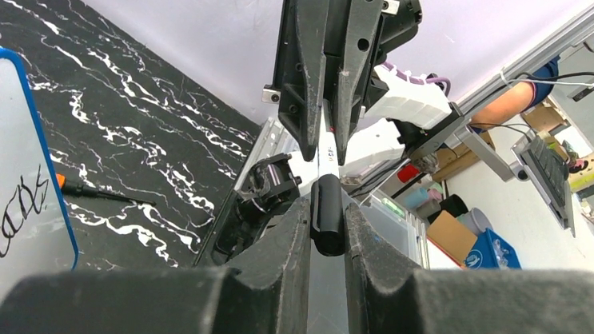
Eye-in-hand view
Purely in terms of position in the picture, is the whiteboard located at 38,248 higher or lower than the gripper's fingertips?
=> lower
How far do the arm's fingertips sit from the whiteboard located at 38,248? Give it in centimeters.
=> 31.5
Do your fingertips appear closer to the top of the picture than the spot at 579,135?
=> no
